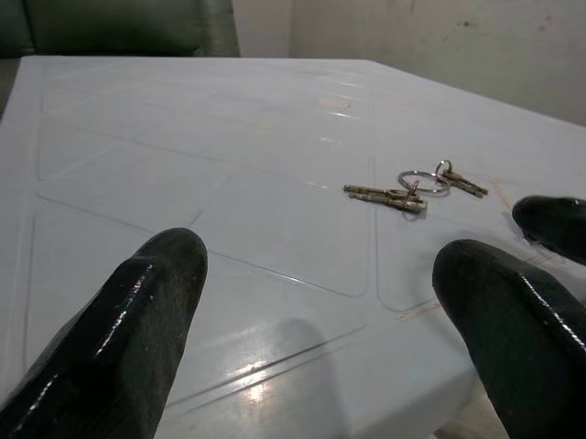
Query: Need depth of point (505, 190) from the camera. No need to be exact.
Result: I'd say 311 millimetres.
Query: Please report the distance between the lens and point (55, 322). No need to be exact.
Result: Point (55, 322) sits about 150 millimetres away.
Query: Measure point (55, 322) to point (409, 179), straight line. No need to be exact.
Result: That's roughly 265 millimetres.
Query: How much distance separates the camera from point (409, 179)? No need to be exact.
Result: Close to 315 millimetres.
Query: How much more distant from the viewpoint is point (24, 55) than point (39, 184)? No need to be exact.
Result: That's about 878 millimetres.
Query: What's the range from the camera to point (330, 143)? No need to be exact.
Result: It's about 381 millimetres away.
